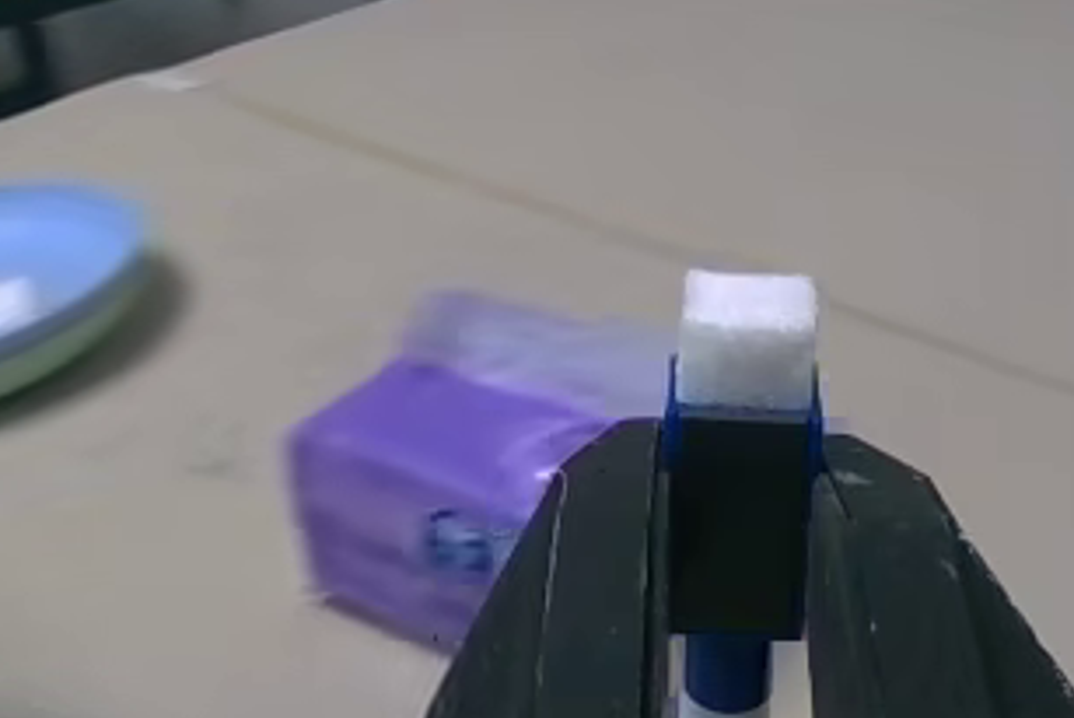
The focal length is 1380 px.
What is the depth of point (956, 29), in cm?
90.8
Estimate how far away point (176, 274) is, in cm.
64.3
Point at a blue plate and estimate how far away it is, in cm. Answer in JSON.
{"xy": [71, 239], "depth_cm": 64.9}
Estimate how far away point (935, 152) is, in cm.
72.8
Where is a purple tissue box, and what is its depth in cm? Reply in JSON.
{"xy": [421, 474], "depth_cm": 37.9}
